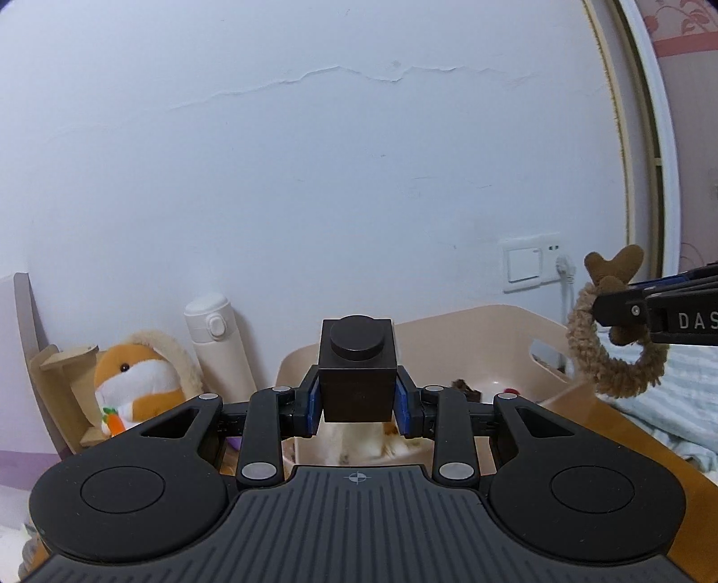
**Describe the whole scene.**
A black gripper is in the foreground of an indoor scene, with a dark block between its jaws. Behind it are a beige bin with items inside, a pale flask and an orange and white plush toy on a brown surface. The white wall behind has a long crack and a switch panel, and striped fabric lies to the right.

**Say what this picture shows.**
A black gripper holds a dark block in front of a beige bin, with a plush toy and a pale flask nearby against a white wall.

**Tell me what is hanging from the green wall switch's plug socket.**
The switch is white, not green; a white plug and cord.

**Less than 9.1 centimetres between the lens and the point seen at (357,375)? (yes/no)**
no

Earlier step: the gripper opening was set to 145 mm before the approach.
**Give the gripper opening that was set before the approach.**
145 mm

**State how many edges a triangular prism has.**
A triangular prism has nine edges.

